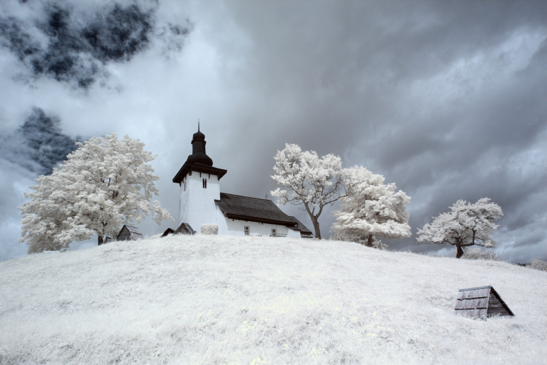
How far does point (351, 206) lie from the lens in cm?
3888

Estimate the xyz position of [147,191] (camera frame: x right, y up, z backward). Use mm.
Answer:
(-13619, -945, -29547)

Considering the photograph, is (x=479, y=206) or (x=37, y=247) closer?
(x=37, y=247)

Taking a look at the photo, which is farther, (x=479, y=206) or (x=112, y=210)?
(x=479, y=206)

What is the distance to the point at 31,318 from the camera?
984 centimetres

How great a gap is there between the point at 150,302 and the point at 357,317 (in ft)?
28.0

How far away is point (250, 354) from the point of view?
23.9 feet

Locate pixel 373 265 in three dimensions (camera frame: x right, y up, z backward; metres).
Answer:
(7.76, -6.46, -21.27)

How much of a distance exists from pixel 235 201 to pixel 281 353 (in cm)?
2988

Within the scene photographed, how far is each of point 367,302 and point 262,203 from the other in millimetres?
28433

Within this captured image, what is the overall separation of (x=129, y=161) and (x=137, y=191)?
10.2 ft

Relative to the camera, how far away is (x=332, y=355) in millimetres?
7480

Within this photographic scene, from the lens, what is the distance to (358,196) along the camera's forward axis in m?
38.0

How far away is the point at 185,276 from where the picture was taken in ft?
50.0

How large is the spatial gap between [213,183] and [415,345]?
29.2 m

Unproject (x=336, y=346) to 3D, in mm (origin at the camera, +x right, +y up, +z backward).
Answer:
(1847, -4797, -7996)

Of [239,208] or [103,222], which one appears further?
[239,208]

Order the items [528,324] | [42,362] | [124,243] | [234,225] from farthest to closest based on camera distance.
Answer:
[234,225], [124,243], [528,324], [42,362]

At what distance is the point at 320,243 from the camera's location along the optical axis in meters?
28.9

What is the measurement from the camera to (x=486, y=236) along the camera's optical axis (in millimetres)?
35594

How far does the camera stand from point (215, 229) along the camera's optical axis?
2866 centimetres

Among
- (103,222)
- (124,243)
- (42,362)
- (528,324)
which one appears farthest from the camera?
(103,222)

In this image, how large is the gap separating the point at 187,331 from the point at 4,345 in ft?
14.4
